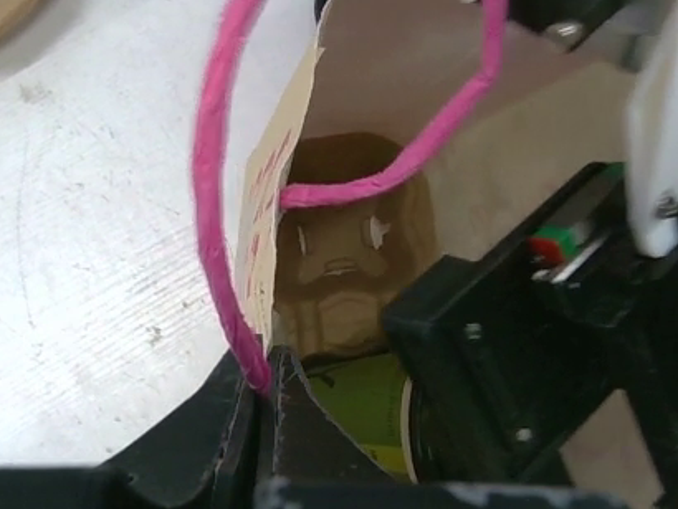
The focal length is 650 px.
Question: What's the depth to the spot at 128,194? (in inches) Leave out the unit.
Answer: 16.0

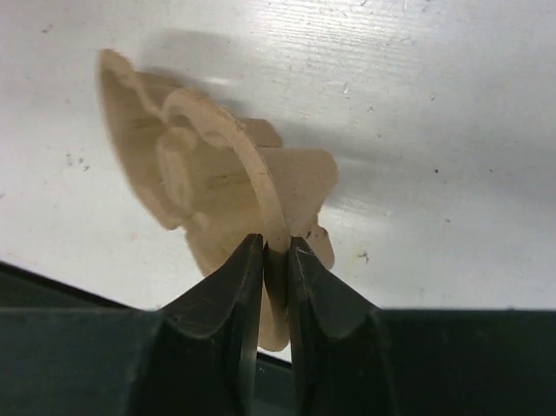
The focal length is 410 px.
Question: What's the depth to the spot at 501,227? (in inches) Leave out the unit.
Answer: 10.1

